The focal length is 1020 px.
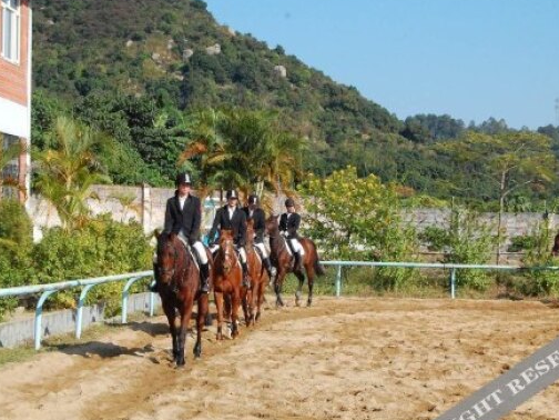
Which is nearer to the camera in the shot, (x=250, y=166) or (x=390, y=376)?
(x=390, y=376)

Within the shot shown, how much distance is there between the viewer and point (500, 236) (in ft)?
111

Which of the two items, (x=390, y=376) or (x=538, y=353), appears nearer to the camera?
(x=390, y=376)

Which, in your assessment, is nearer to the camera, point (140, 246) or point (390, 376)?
point (390, 376)

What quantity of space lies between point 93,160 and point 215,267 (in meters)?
10.1

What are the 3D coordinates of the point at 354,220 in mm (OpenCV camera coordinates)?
(2383, 335, 32536)

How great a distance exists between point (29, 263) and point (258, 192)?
1647 centimetres

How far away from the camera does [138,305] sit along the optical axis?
22.6m

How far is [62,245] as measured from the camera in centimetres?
1959

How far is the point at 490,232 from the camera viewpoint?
34699 millimetres

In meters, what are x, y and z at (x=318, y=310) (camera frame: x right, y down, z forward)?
(0.95, 2.43, 24.76)

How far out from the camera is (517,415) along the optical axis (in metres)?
11.0

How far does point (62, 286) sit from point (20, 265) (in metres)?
3.65

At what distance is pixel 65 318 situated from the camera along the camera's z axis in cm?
1799

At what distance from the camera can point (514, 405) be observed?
11.6 metres

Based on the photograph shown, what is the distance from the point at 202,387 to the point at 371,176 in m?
21.1

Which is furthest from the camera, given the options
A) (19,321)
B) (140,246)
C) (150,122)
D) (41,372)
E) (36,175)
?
(150,122)

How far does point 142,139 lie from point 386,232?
32.1m

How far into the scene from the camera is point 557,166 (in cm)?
5494

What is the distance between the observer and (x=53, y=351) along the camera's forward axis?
15.2 metres

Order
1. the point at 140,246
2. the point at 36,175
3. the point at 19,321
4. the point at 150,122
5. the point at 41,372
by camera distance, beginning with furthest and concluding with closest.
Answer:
1. the point at 150,122
2. the point at 36,175
3. the point at 140,246
4. the point at 19,321
5. the point at 41,372

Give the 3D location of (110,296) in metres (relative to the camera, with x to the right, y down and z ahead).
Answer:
(-3.40, 1.73, 20.54)

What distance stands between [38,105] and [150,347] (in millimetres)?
44525
